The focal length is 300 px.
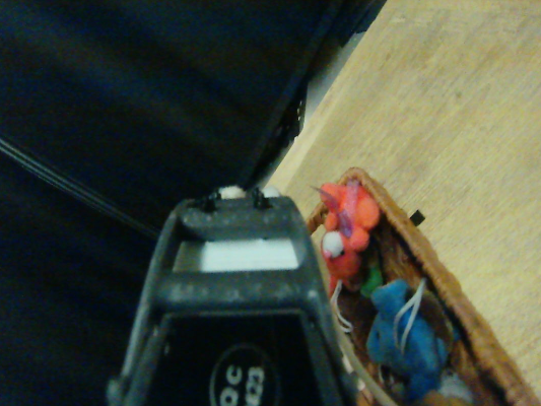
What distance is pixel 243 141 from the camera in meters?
0.554

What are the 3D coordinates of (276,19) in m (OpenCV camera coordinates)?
(0.007, -0.274, 0.470)

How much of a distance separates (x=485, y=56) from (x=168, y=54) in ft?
1.262

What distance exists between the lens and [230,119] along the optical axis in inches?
20.75

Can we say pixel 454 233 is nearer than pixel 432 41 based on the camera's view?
Yes

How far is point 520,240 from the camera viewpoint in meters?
0.226

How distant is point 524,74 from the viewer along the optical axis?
0.261 m

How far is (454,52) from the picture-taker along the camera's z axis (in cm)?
32.9

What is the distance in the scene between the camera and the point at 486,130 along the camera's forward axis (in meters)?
0.273

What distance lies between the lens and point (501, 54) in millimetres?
283

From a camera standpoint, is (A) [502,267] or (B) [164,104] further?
(B) [164,104]

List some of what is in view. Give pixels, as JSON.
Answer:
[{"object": "blue toy", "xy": [404, 337]}, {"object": "basket", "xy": [467, 314]}, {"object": "red toy", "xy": [347, 218]}]

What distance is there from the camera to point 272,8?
0.461 meters

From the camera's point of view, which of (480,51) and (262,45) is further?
(262,45)

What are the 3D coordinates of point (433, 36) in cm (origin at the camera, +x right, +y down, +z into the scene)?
(17.6, -18.1, 36.2)

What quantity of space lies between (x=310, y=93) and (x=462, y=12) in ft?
0.826

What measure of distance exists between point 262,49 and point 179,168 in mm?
244

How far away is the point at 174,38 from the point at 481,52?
0.373 meters
